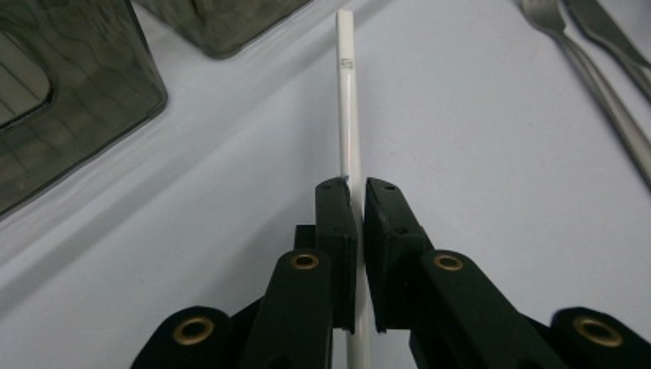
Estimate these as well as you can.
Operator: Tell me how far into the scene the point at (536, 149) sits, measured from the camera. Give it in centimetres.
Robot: ~15.7 centimeters
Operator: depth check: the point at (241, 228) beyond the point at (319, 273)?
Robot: yes
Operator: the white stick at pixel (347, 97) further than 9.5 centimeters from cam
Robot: yes
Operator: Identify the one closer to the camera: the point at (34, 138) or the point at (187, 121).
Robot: the point at (34, 138)
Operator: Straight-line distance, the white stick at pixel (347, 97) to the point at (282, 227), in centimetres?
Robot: ~5.5 centimeters
